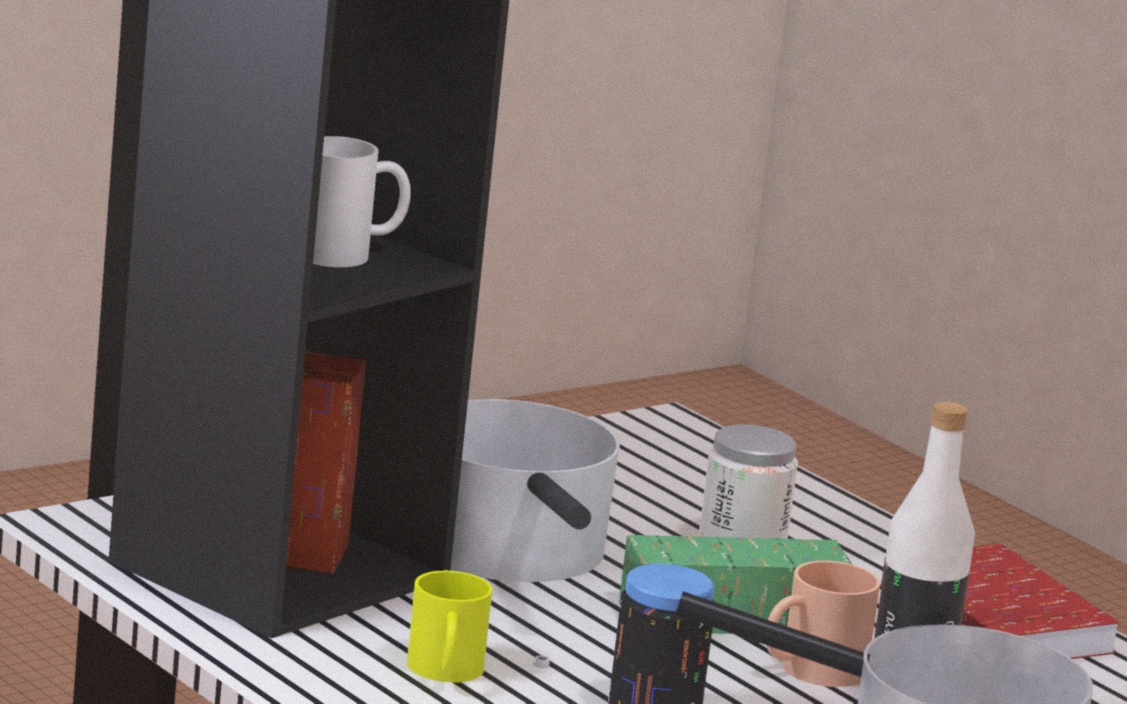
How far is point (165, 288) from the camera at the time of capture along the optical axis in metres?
3.595

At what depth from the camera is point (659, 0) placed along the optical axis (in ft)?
22.838

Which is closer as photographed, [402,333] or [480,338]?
[402,333]

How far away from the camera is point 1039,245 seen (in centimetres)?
667.5

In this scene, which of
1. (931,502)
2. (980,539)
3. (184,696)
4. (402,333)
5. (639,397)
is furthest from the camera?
(639,397)

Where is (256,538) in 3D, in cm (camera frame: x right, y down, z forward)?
(-28.0, 17.0, 357.5)

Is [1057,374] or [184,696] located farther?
[1057,374]

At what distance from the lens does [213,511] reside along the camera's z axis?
3.607 meters

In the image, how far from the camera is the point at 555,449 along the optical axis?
12.886 ft

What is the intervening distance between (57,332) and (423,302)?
110.66 inches

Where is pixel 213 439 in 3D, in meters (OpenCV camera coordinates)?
(-0.321, 0.080, 3.589)

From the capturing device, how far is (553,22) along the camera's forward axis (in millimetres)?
6833

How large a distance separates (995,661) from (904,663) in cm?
8.3

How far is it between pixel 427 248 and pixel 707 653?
49.0 centimetres

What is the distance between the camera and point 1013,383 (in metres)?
6.765

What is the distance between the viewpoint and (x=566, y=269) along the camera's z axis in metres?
7.036

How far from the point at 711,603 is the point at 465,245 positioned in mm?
459

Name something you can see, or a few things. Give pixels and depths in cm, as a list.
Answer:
- mug (449, 626): 348.9 cm
